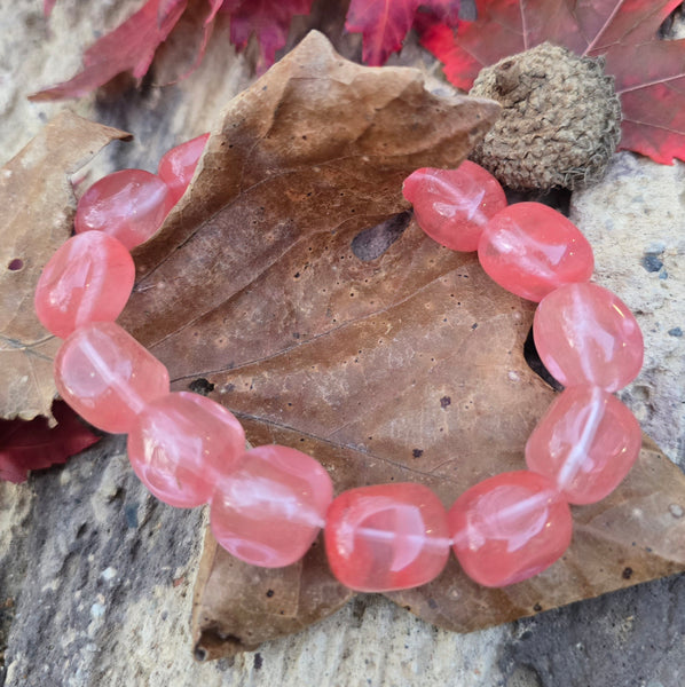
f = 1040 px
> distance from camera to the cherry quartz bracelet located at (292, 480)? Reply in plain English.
Its depth is about 13.0cm.
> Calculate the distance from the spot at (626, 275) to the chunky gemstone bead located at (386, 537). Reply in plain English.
Best guess: 5.3cm.
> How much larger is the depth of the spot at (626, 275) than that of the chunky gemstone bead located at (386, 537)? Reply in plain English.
The spot at (626, 275) is 2.2cm farther back.
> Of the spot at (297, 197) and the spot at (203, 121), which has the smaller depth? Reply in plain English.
Going with the spot at (297, 197).
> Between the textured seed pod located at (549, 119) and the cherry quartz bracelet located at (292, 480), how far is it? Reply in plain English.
Roughly 6.2cm.
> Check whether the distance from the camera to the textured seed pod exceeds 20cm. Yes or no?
No
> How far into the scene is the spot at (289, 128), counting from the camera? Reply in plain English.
That's 13.3cm.
